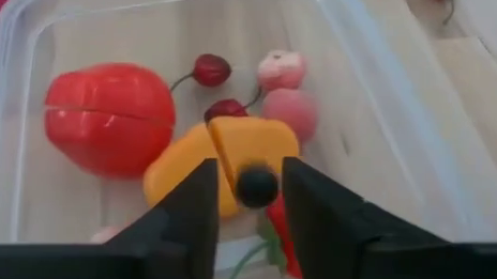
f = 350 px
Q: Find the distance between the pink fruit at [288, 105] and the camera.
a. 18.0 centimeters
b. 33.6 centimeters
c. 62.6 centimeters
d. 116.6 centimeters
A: a
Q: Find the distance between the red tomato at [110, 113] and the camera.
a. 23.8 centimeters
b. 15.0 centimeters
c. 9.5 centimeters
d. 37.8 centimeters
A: b
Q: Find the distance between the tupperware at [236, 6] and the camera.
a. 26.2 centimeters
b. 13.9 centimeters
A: a
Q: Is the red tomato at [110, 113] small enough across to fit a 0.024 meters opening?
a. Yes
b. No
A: b
